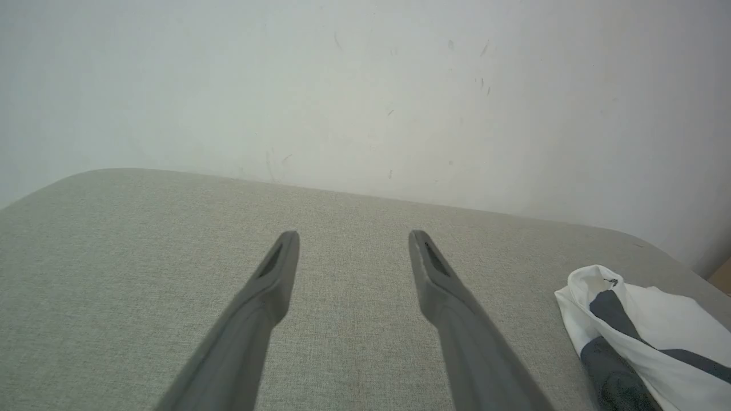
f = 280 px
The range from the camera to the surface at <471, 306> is 6.7 centimeters.
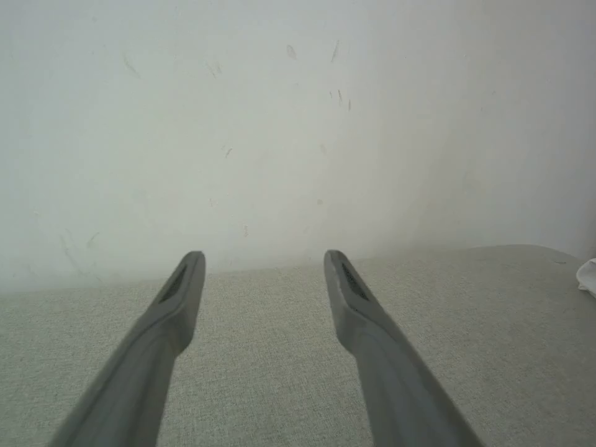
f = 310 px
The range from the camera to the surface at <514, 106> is 56.0 centimeters.
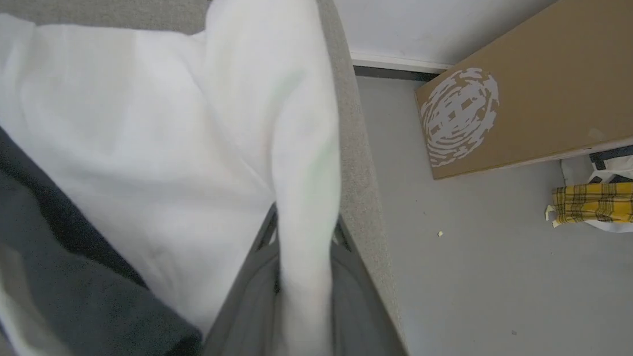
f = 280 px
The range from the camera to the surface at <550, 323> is 81.0 centimeters.
